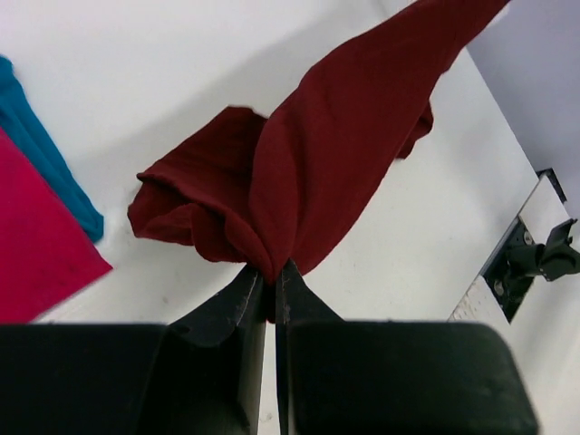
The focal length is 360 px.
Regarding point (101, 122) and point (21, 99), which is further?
point (101, 122)

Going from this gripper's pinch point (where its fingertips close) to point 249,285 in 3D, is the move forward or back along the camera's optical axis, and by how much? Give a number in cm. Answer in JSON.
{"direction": "back", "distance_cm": 3.5}

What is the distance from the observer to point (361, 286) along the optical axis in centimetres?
52.7

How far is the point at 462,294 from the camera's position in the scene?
0.630m

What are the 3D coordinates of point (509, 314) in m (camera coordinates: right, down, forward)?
(0.438, 0.180, 0.686)

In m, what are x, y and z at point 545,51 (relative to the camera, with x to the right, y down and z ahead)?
(0.546, -0.363, 0.739)

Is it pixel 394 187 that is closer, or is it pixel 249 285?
pixel 249 285

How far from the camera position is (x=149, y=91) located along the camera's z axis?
1.400ft

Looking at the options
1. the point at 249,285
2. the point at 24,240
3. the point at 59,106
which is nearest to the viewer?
the point at 249,285

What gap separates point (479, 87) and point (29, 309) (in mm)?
890

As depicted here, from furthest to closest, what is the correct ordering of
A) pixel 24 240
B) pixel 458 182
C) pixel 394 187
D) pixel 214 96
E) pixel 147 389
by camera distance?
pixel 458 182, pixel 394 187, pixel 214 96, pixel 24 240, pixel 147 389

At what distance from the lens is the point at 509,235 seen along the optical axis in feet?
2.395

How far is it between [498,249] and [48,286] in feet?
2.458

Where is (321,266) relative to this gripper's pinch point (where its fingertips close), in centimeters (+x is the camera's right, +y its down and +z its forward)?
(5.5, 4.4, 35.0)

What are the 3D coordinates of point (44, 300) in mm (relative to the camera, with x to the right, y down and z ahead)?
(-201, 64, 292)

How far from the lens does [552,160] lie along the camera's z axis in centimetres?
84.8

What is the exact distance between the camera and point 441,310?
59.9cm

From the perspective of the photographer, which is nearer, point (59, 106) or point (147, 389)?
point (147, 389)

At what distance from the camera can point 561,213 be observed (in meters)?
0.855

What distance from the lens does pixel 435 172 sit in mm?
654

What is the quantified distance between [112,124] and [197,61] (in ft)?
0.473

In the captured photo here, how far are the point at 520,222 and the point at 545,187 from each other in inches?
6.45

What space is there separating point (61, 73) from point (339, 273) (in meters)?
0.421

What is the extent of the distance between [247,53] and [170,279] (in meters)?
0.333

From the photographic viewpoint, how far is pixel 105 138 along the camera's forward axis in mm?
394

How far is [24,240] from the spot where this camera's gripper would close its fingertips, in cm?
24.4

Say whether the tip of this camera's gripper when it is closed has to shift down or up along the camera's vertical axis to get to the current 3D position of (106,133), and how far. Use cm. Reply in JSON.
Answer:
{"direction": "up", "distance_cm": 11.8}
